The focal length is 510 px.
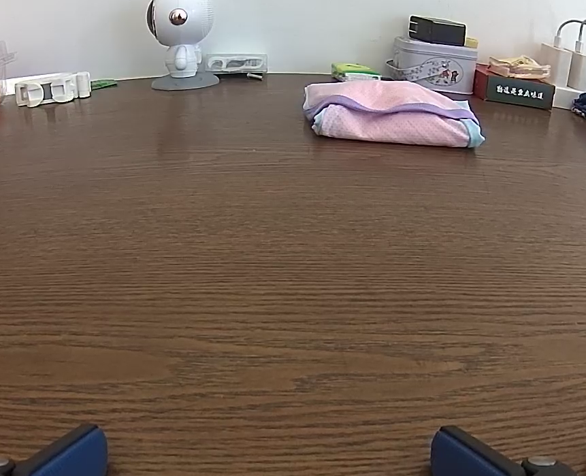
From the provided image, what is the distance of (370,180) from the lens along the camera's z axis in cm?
34.9

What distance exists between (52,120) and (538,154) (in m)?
0.494

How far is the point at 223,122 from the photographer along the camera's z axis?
1.526 feet

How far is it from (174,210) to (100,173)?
0.095 metres

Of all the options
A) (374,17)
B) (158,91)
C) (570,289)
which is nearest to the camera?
(570,289)

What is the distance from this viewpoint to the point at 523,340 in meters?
0.204

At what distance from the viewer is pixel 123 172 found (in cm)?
35.6

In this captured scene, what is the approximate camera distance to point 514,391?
6.95 inches

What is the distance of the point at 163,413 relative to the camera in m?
0.163

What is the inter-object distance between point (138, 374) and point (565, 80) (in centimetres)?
71.6

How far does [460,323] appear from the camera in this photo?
21.3 cm

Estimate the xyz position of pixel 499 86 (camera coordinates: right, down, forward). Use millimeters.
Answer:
(269, -204, 612)

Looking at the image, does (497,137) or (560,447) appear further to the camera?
(497,137)

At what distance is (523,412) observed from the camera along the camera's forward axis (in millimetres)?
167

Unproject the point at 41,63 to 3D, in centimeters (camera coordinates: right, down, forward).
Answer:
(-36.7, -27.1, 66.4)

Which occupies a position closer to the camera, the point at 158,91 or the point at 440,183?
the point at 440,183

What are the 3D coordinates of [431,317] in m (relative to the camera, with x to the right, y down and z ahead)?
(0.061, 0.034, 0.216)

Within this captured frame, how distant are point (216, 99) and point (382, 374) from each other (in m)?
0.436

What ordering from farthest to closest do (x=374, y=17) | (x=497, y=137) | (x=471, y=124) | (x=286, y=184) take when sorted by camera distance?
(x=374, y=17) > (x=497, y=137) > (x=471, y=124) > (x=286, y=184)

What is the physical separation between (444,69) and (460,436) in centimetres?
59.6

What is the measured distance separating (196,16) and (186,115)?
0.162 meters

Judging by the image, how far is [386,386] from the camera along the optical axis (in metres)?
0.179
